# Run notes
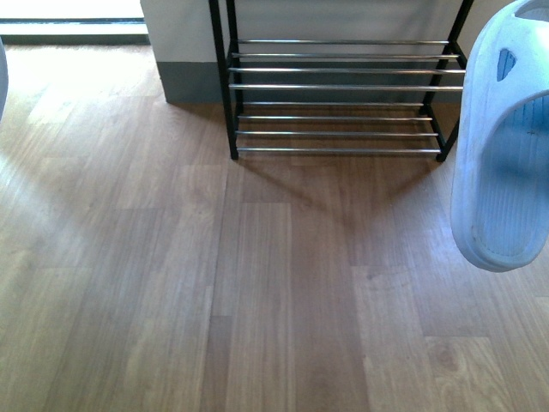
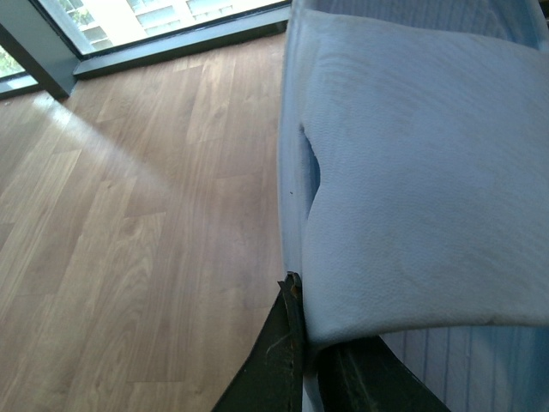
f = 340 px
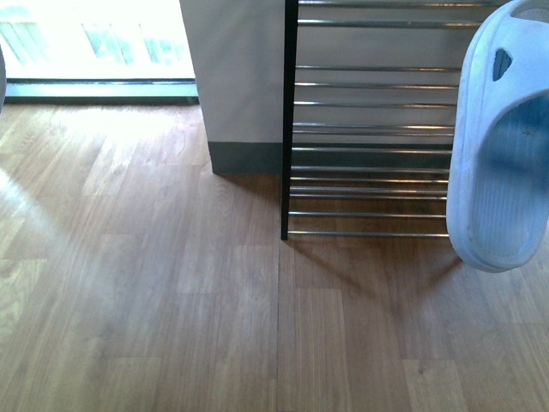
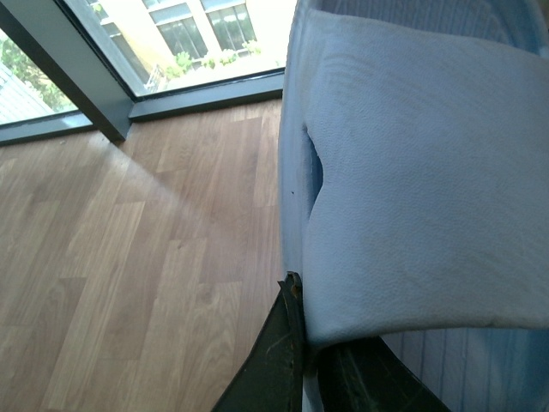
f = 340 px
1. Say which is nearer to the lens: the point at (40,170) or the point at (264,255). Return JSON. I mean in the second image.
{"result": "point at (264,255)"}
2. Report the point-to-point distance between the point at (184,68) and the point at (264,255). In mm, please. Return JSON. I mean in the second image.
{"result_mm": 713}
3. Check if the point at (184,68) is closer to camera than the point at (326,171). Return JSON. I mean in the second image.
{"result": false}
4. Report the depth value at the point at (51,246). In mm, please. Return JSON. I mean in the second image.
{"result_mm": 763}
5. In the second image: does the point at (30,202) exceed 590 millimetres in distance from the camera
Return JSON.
{"result": true}
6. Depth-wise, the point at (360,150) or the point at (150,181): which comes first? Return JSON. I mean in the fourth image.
{"result": "point at (360,150)"}
